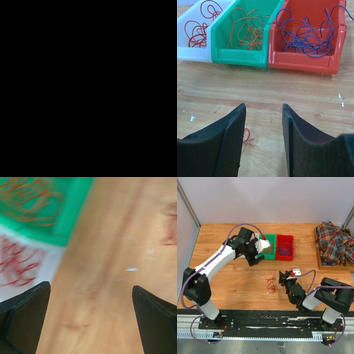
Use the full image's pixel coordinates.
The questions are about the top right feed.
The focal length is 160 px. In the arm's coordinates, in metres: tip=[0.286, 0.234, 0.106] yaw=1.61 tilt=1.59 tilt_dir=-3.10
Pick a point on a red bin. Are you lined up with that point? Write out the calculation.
Red bin: at (300, 62)
Where the gripper would land if lowered vertically: (278, 147)
Error right in the picture ≈ 0.046 m
Error up in the picture ≈ 0.125 m
Picture right, in the arm's axes = (cos(yaw), sin(yaw)) = (cos(1.61), sin(1.61)) = (-0.039, 0.999)
Picture up, in the arm's axes = (-sin(yaw), cos(yaw)) = (-0.999, -0.039)
Move = error right × picture right + error up × picture up = 0.046 × (-0.039, 0.999) + 0.125 × (-0.999, -0.039) = (-0.127, 0.041) m
Target = tip + move = (0.286, 0.234) + (-0.127, 0.041) = (0.159, 0.275) m
Distance to move = √((-0.127)² + 0.041²) = 0.133 m
Lined up (within 0.02 m)? 0.133 ≥ 0.02, so no
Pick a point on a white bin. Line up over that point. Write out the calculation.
White bin: at (186, 51)
Where the gripper would land if lowered vertically: (278, 147)
Error right in the picture ≈ -0.191 m
Error up in the picture ≈ 0.201 m
Picture right, in the arm's axes = (cos(yaw), sin(yaw)) = (cos(1.61), sin(1.61)) = (-0.039, 0.999)
Picture up, in the arm's axes = (-sin(yaw), cos(yaw)) = (-0.999, -0.039)
Move = error right × picture right + error up × picture up = -0.191 × (-0.039, 0.999) + 0.201 × (-0.999, -0.039) = (-0.193, -0.199) m
Target = tip + move = (0.286, 0.234) + (-0.193, -0.199) = (0.093, 0.035) m
Distance to move = √((-0.193)² + (-0.199)²) = 0.277 m
Lined up before the move (within 0.02 m)? 0.277 ≥ 0.02, so no
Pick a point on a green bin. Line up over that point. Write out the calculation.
Green bin: at (237, 55)
Where the gripper would land if lowered vertically: (278, 147)
Error right in the picture ≈ -0.068 m
Error up in the picture ≈ 0.163 m
Picture right, in the arm's axes = (cos(yaw), sin(yaw)) = (cos(1.61), sin(1.61)) = (-0.039, 0.999)
Picture up, in the arm's axes = (-sin(yaw), cos(yaw)) = (-0.999, -0.039)
Move = error right × picture right + error up × picture up = -0.068 × (-0.039, 0.999) + 0.163 × (-0.999, -0.039) = (-0.160, -0.074) m
Target = tip + move = (0.286, 0.234) + (-0.160, -0.074) = (0.126, 0.160) m
Distance to move = √((-0.160)² + (-0.074)²) = 0.176 m
Lined up before the move (within 0.02 m)? 0.176 ≥ 0.02, so no
